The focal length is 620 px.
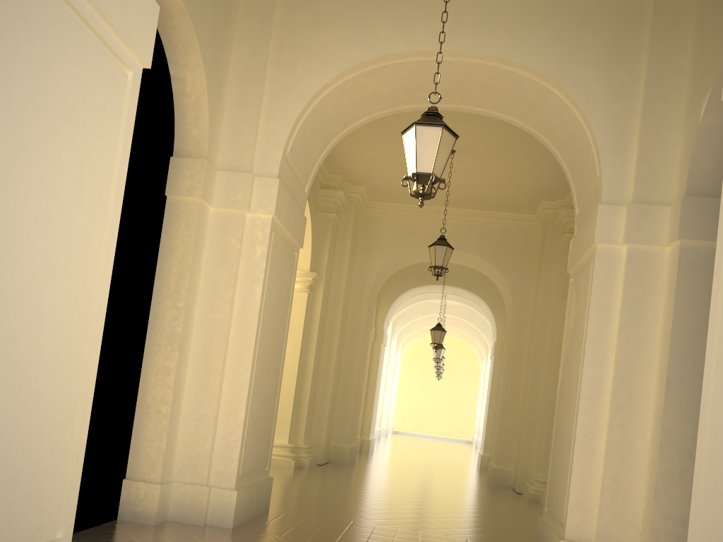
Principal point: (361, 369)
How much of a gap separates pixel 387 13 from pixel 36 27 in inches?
200

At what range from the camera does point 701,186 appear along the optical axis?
6.12 meters

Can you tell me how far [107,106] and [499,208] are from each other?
1233 centimetres

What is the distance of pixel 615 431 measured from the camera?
636cm

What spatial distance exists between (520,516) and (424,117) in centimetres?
734

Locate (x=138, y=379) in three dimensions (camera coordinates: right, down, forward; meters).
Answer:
(-2.42, 0.11, 6.70)

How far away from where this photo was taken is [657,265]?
253 inches

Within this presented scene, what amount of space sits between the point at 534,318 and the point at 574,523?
339 inches

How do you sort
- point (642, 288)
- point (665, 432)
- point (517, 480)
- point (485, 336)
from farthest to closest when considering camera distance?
point (485, 336), point (517, 480), point (642, 288), point (665, 432)

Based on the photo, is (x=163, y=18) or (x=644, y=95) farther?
(x=644, y=95)

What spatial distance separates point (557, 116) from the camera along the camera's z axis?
7317 millimetres

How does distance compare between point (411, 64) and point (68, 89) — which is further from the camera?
point (411, 64)

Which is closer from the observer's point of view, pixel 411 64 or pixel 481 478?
pixel 411 64

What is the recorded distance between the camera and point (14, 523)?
332 cm

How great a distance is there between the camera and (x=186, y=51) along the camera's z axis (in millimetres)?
6402

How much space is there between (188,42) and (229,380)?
354 centimetres

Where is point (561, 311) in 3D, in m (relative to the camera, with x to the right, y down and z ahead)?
(4.27, -1.24, 13.18)

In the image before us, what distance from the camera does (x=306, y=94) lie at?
7148mm

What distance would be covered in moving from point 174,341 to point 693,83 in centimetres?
602

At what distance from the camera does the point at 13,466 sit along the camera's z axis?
325 cm

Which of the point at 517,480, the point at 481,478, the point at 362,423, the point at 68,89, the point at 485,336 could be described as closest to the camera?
the point at 68,89

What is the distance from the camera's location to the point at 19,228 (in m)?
3.09

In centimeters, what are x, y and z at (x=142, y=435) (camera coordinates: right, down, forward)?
(-237, 72, 670)
